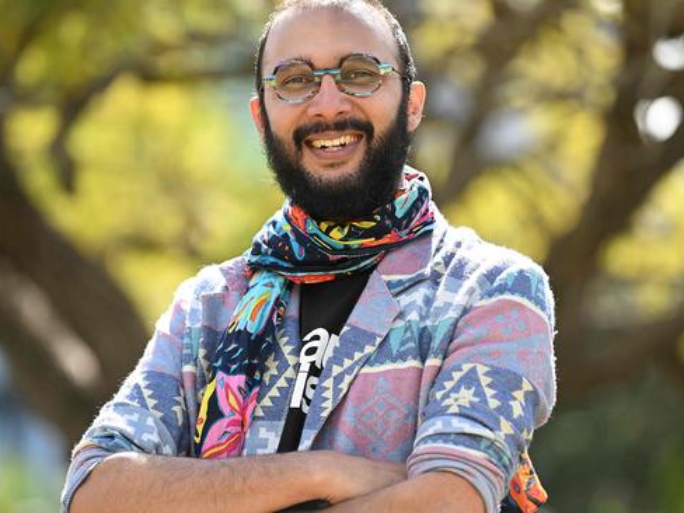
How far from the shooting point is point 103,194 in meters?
16.4

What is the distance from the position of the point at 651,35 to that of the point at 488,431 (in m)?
6.09

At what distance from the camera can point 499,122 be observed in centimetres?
1311

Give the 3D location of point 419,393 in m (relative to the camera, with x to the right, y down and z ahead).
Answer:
(0.13, 0.23, 3.93)

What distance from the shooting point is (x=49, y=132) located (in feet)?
47.2

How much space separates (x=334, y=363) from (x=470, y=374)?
271 mm

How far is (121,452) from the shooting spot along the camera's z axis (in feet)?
13.3

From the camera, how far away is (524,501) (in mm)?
4048

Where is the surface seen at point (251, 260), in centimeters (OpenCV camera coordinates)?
(-17, 1, 434)

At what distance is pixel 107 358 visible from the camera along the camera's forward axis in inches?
480

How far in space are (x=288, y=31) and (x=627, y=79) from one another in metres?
5.72

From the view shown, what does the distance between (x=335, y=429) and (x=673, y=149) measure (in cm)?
620

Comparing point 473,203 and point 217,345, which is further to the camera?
point 473,203

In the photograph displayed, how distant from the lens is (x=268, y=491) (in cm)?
381

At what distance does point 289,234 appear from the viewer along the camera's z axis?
4247 millimetres

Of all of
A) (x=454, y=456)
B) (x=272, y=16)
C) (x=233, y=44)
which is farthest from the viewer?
(x=233, y=44)

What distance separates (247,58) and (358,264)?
8.31m

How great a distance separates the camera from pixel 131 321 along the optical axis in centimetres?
1226

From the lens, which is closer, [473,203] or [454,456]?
[454,456]

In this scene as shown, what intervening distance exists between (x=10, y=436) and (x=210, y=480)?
133 feet

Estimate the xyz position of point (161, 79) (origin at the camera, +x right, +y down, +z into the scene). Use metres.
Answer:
(-0.98, -0.97, 12.56)

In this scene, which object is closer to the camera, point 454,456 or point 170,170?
point 454,456

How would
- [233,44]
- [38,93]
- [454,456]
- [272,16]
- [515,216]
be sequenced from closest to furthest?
[454,456] → [272,16] → [38,93] → [233,44] → [515,216]
